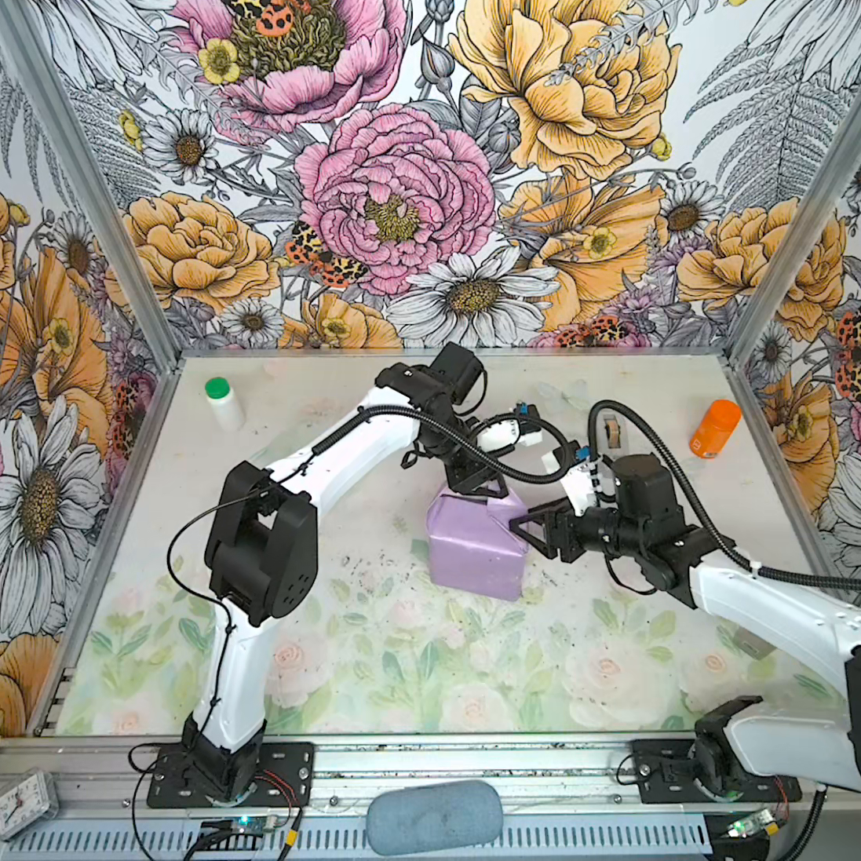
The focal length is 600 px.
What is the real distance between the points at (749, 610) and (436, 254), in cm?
78.0
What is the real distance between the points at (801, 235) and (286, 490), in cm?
101.1
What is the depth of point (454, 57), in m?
0.866
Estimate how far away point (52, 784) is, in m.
0.744
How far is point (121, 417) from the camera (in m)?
1.101
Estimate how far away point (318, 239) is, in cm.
108.3
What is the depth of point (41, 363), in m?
0.876
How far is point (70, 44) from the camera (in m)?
0.842
